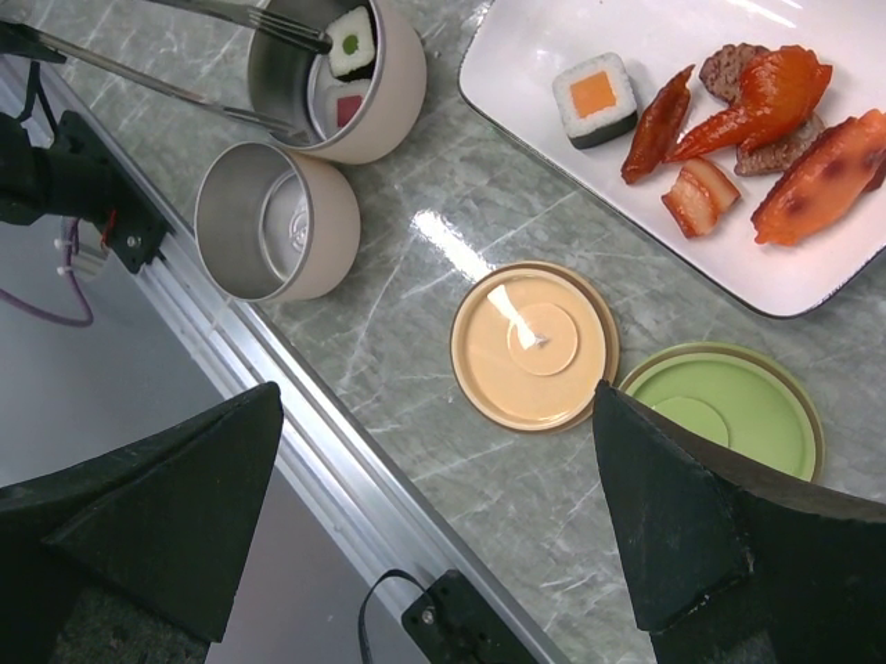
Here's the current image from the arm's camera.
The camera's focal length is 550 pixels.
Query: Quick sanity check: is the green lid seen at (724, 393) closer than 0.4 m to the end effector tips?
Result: yes
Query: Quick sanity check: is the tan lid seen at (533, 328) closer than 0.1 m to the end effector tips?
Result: no
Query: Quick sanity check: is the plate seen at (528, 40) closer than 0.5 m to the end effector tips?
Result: yes
